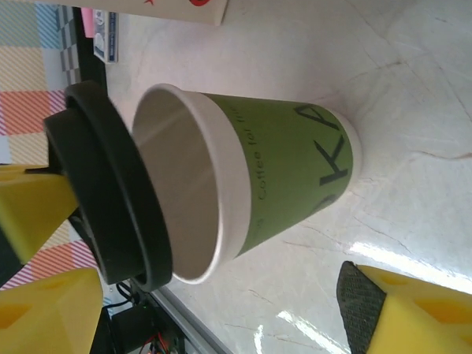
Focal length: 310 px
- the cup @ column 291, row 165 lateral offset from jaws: right 30 millimeters
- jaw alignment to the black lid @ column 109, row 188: left 35 millimeters, then up 24 millimeters
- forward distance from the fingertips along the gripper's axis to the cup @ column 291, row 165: 51 millimeters
